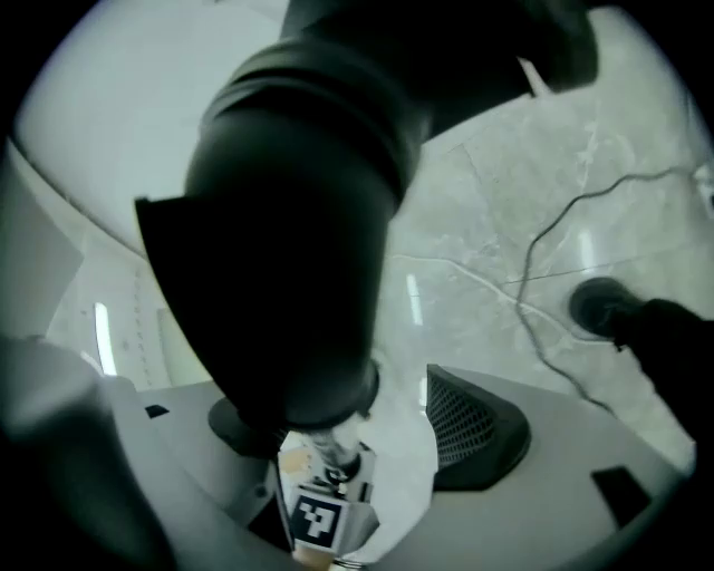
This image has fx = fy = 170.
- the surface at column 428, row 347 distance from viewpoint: 51.3 cm
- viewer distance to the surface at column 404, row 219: 55.0 cm
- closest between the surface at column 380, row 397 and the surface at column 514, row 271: the surface at column 514, row 271
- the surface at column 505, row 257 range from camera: 31.7 cm
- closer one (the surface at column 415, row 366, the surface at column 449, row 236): the surface at column 449, row 236
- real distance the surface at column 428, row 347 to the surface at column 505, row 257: 34.9 cm
